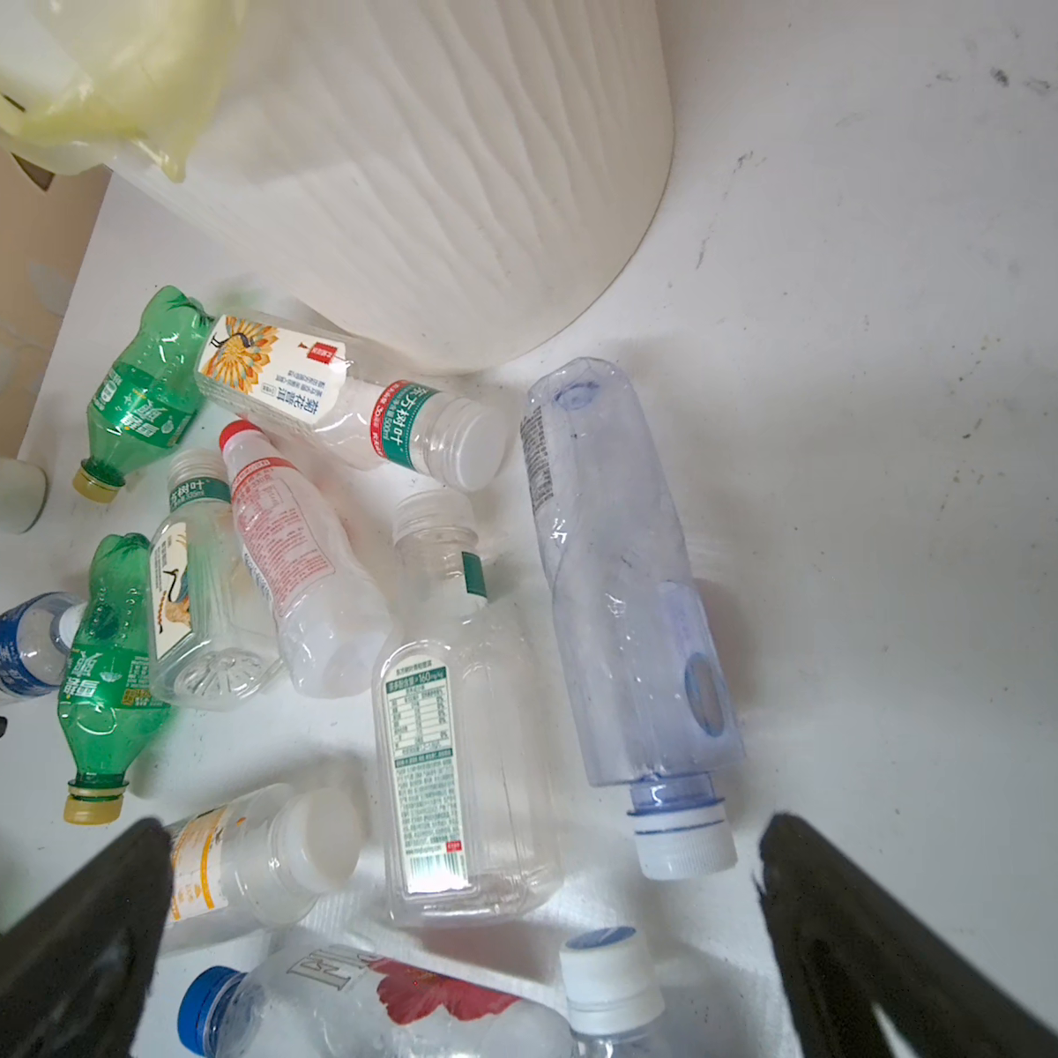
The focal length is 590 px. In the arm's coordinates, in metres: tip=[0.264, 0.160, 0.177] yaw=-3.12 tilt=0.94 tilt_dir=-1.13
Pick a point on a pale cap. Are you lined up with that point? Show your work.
Pale cap: pixel (682, 844)
Going straight down, the gripper lands at: (650, 801)
Offset right in the picture ≈ 0.009 m
Offset up in the picture ≈ -0.012 m
Picture right, in the arm's axes = (cos(yaw), sin(yaw)) = (cos(-3.12), sin(-3.12)) = (-1.000, -0.022)
Picture up, in the arm's axes = (-sin(yaw), cos(yaw)) = (0.022, -1.000)
Move = offset right · picture right + offset up · picture up = 0.009 · (-1.000, -0.022) + (-0.012) · (0.022, -1.000) = (-0.009, 0.012) m
New position = tip + move = (0.264, 0.160) + (-0.009, 0.012) = (0.255, 0.172) m
Distance to move = √((-0.009)² + 0.012²) = 0.015 m
Lined up (within 0.02 m)? 0.015 < 0.02, so yes
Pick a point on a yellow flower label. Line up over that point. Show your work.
Yellow flower label: pixel (298, 384)
Going straight down, the gripper lands at: (650, 801)
Offset right in the picture ≈ -0.156 m
Offset up in the picture ≈ 0.187 m
Picture right, in the arm's axes = (cos(yaw), sin(yaw)) = (cos(-3.12), sin(-3.12)) = (-1.000, -0.022)
Picture up, in the arm's axes = (-sin(yaw), cos(yaw)) = (0.022, -1.000)
Move = offset right · picture right + offset up · picture up = -0.156 · (-1.000, -0.022) + 0.187 · (0.022, -1.000) = (0.160, -0.184) m
New position = tip + move = (0.264, 0.160) + (0.160, -0.184) = (0.424, -0.024) m
Distance to move = √(0.160² + (-0.184)²) = 0.244 m
Already lined up (within 0.02 m)? 0.244 ≥ 0.02, so no
